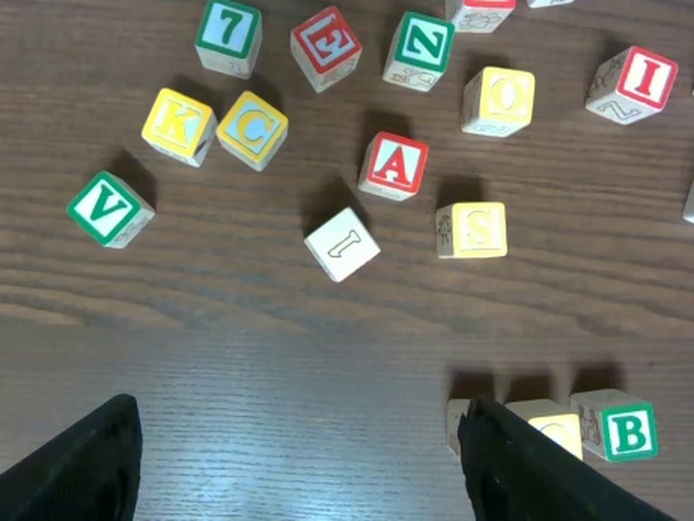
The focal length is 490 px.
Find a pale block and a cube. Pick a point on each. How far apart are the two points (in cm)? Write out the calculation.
Pale block: pixel (342, 244), depth: about 26.5 cm
Cube: pixel (633, 83), depth: about 27.4 cm
Gap in the image plane: about 18.9 cm
Depth gap = 27.4 - 26.5 = 0.9 cm
Total distance = sqrt(gap in the image plane^2 + depth gap^2) = sqrt(18.9^2 + 0.9^2) = 18.9 cm
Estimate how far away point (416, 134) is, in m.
0.299
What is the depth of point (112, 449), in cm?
8.2
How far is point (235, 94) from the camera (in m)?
0.295
